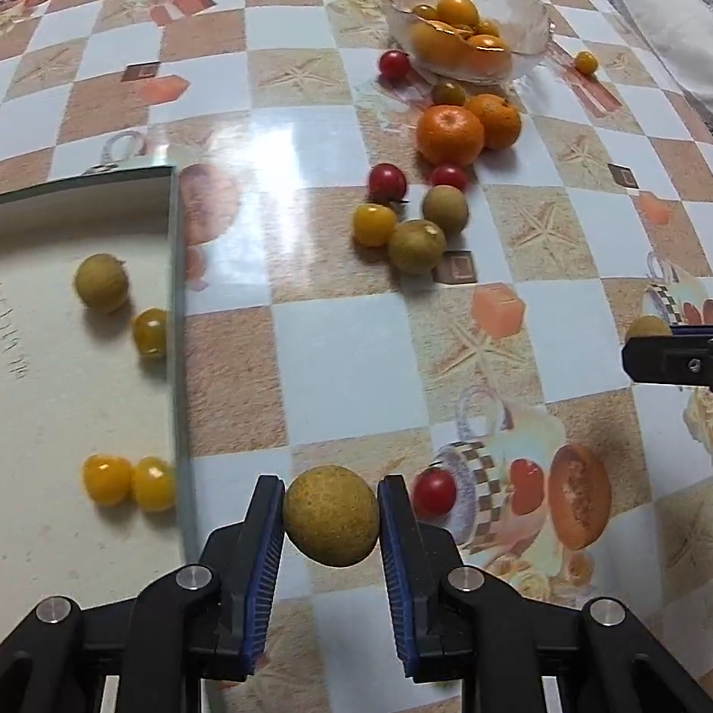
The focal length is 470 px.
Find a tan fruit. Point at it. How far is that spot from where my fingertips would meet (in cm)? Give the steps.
Where the fingertips would meet: at (331, 491), depth ~ 13.1 cm
Tan fruit: at (447, 209), depth ~ 21.8 cm
Ahead = object depth - fingertip depth = 21.8 - 13.1 = 8.7 cm
Right of the fingertips ~ 5.7 cm
Down from the fingertips ~ -11.4 cm
Straight-line distance = sqrt(ahead**2 + right**2 + down**2) = sqrt(8.7**2 + 5.7**2 + (-11.4)**2) = 15.4 cm
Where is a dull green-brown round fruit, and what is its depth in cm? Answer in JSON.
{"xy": [329, 509], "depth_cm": 11.0}
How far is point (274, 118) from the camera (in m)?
0.249
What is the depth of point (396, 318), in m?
0.221
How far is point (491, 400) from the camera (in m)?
0.215
